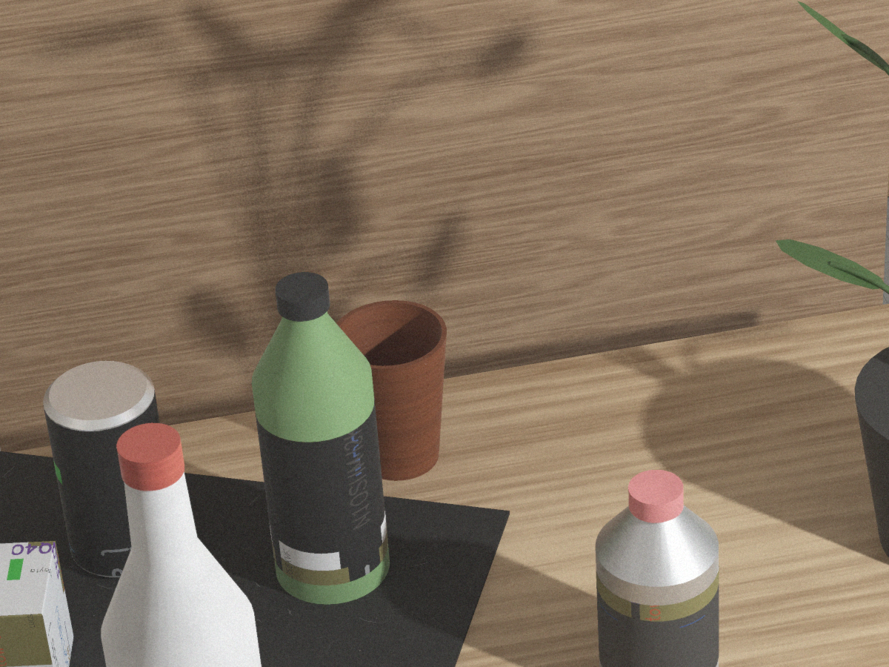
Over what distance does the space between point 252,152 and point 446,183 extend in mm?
157

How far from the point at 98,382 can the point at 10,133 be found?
45.1cm

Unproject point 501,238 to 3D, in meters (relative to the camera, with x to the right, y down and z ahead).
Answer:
(0.045, -0.076, 2.141)

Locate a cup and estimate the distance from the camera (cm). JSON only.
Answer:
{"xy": [403, 381], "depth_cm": 164.9}

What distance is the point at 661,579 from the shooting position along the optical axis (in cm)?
146.7

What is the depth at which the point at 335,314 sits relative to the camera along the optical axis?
2.151m

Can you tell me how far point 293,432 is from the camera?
1536 millimetres

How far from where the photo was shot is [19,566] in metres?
1.539

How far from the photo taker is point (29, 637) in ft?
4.970

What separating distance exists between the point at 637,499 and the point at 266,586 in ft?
0.907

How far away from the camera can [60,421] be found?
1576 mm

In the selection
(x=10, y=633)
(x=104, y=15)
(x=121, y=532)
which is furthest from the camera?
(x=104, y=15)

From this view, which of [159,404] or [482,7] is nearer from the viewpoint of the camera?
[482,7]

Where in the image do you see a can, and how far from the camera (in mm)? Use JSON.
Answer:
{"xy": [91, 456], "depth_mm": 1581}

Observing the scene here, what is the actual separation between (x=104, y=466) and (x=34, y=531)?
4.76 inches

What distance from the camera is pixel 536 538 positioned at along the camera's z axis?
5.423 feet

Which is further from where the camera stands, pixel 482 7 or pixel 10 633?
pixel 482 7

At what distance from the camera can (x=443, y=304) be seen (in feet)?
7.109

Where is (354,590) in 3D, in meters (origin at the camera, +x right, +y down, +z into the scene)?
(-0.054, 0.153, 1.609)
